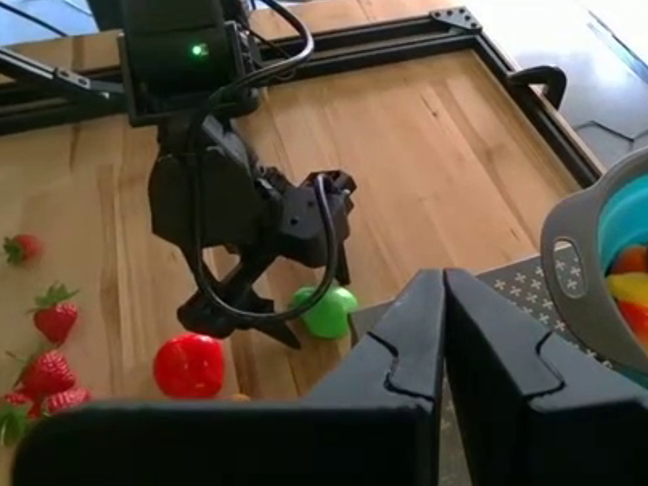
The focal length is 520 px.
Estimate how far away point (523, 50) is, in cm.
230.1
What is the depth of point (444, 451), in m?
0.280
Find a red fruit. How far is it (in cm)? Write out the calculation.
Pixel: (190, 358)
Edges: (153, 366), (222, 366)
Size in pixels = 222 - 153 = 69 px
True size: about 5.3 cm
Depth = focal length * true size / size in pixels = 520 * 5.3 / 69 = 39.9 cm
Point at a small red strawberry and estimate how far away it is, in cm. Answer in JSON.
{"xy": [12, 414], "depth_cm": 38.2}
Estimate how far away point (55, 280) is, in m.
0.480
